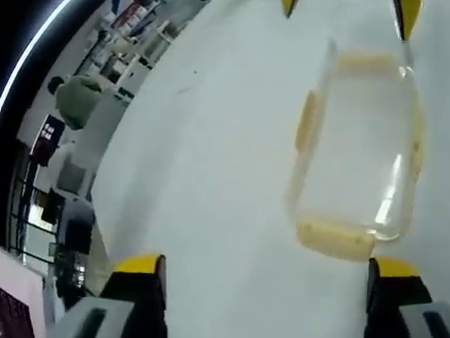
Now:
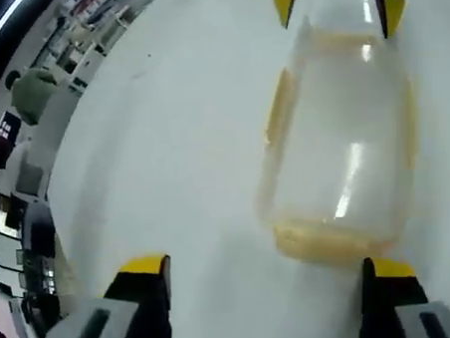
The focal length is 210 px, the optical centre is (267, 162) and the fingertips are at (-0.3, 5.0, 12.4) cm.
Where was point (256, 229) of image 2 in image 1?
[285, 227]
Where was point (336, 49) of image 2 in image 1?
[358, 69]
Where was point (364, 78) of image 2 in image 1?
[382, 94]
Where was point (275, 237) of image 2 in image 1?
[300, 235]
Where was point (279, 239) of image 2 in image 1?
[303, 236]
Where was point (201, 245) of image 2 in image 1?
[235, 242]
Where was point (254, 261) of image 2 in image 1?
[281, 256]
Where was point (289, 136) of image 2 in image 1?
[315, 146]
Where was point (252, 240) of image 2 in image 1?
[280, 237]
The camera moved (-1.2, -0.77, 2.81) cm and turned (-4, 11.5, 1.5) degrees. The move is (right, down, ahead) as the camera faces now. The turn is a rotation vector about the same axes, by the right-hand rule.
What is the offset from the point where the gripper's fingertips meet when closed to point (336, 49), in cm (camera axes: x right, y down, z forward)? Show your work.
Match in image 1: (358, 69)
Lens distortion: too large to triangulate
Depth by eye ≈ 18.5 cm
Right of the camera ≈ 7.0 cm
Down from the camera ≈ -11.5 cm
Offset = (right, down, depth) − fingertips = (7.0, -11.5, 18.5) − (-0.3, 5.0, 12.4) = (7.3, -16.5, 6.1) cm
Between the fingers? no
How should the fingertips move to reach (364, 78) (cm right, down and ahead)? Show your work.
Match in image 1: (382, 94)
Lens distortion: too large to triangulate
Depth by eye ≈ 16.2 cm
Right of the camera ≈ 8.6 cm
Down from the camera ≈ -7.4 cm
Offset = (right, down, depth) − fingertips = (8.6, -7.4, 16.2) − (-0.3, 5.0, 12.4) = (8.9, -12.4, 3.8) cm
Between the fingers? no
